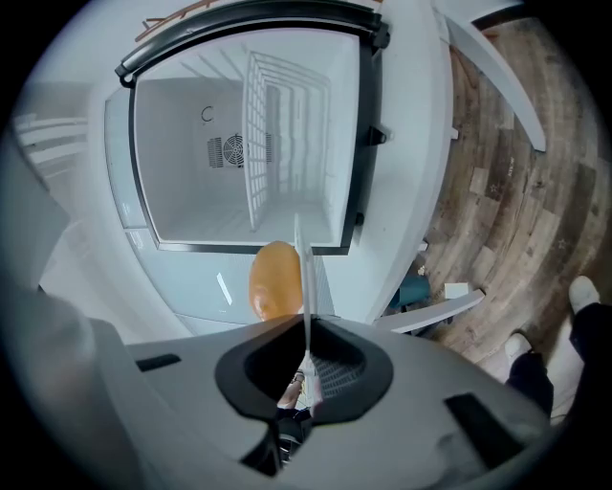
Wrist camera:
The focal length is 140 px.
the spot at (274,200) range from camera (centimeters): 43.2
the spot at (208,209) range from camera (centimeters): 38.8
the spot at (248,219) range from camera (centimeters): 34.0
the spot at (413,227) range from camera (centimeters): 15.0
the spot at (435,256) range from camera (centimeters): 73.7
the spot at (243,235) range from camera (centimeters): 27.7
